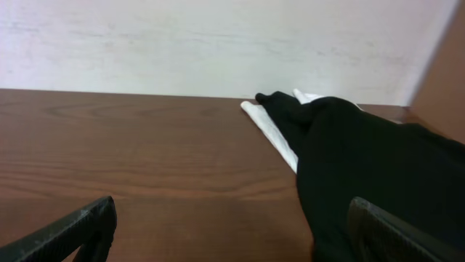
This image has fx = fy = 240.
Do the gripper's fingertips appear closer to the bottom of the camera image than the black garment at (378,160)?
Yes.

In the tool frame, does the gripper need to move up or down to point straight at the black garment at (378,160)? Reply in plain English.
For pointing at the black garment at (378,160), the required vertical shift in the gripper's frame is down.

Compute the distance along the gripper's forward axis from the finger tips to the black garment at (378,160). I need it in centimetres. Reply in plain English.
Along the tool axis, the black garment at (378,160) sits beyond the tool tip by 24.6 centimetres.

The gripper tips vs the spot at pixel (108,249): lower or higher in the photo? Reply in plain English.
The gripper tips are higher in the photo.

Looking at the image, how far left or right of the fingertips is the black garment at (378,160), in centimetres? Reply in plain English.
With respect to the gripper tips, the lateral displacement of the black garment at (378,160) is 23.3 centimetres to the right.

